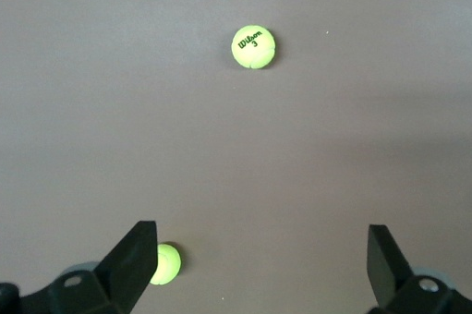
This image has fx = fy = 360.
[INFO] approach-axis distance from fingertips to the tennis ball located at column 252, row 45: 39.2 cm.
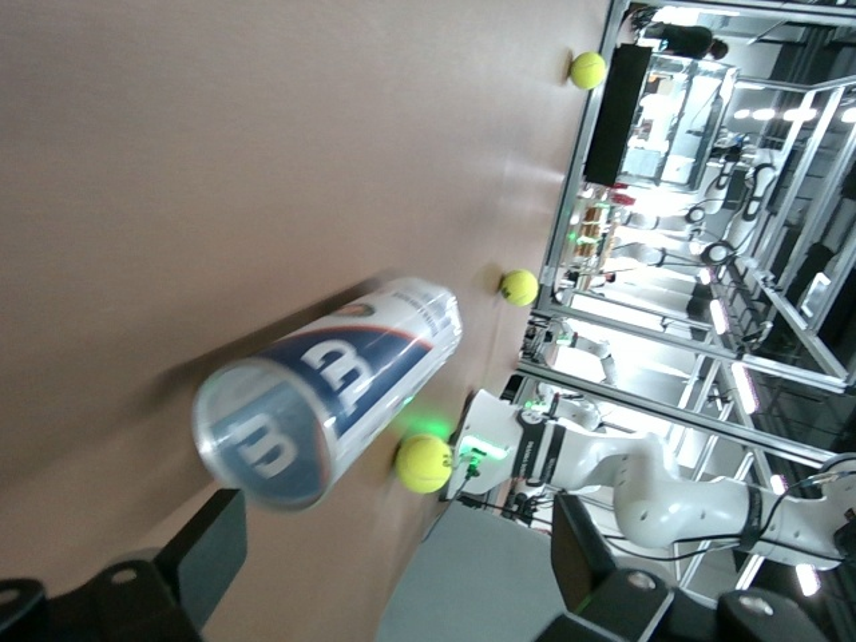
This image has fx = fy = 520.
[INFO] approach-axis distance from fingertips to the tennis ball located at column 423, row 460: 40.6 cm.
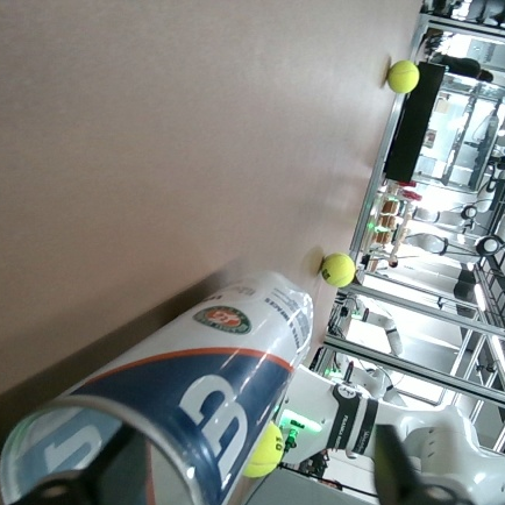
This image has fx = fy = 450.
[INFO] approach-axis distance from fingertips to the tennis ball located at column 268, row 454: 31.4 cm.
